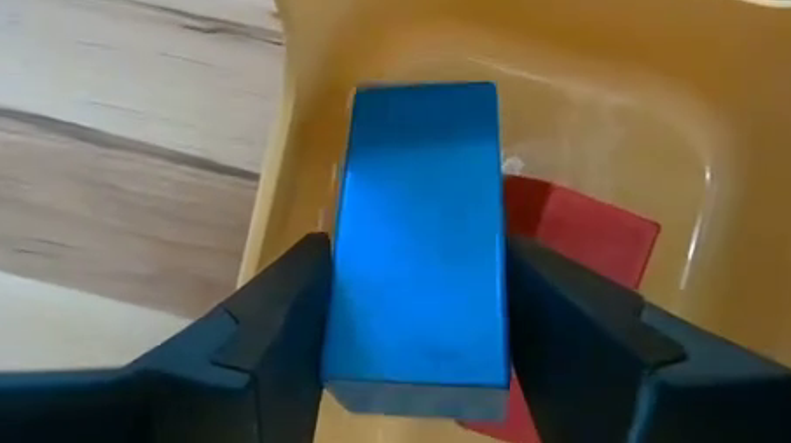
Operator: Does the yellow bin at (636, 72) have to shift right or left so it's in the horizontal middle of the photo?
Robot: left
Operator: Would getting the blue block at (418, 253) to the yellow bin at (636, 72) involve moving it closer to the camera or farther from the camera?
Robot: farther
Operator: Should the gripper be moved down or up in the picture so that it moves toward the yellow bin at (636, 72)?
Robot: up
Operator: To get to the blue block at (418, 253), must the yellow bin at (636, 72) move right or left in the picture?
Robot: left
Operator: Answer up or down. In the frame, which way is the blue block at (418, 253) from the yellow bin at (636, 72)?
Robot: down
